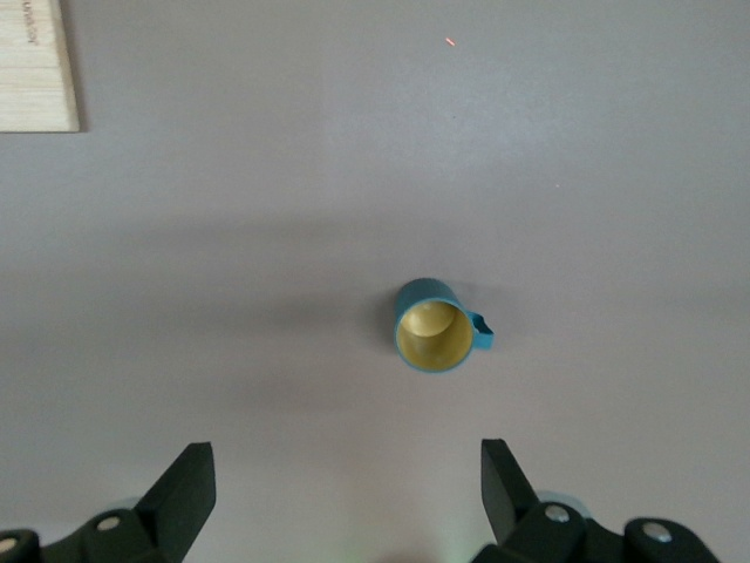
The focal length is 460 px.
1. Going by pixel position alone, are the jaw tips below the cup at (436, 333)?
yep
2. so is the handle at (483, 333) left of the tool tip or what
nope
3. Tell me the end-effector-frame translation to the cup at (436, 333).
0.085 m to the right / 0.046 m down / 0.382 m forward
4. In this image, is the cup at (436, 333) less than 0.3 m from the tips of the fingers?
nope
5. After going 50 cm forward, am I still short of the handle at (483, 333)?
nope
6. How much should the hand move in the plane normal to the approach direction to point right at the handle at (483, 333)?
0.125 m to the right / 0.030 m down
